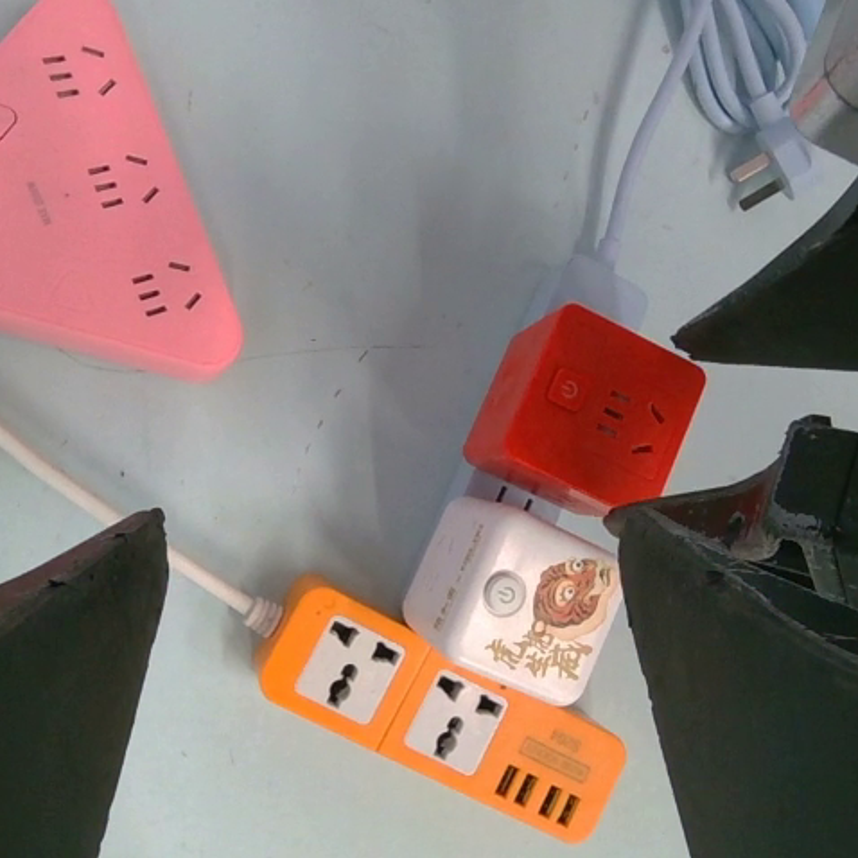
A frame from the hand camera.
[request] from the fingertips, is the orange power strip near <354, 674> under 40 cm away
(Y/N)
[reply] Y
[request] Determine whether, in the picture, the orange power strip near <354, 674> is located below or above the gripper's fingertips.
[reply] below
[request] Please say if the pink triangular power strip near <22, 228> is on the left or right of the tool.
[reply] left
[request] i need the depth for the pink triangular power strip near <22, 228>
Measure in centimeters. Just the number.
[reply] 26.7
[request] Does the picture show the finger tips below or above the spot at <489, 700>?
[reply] above
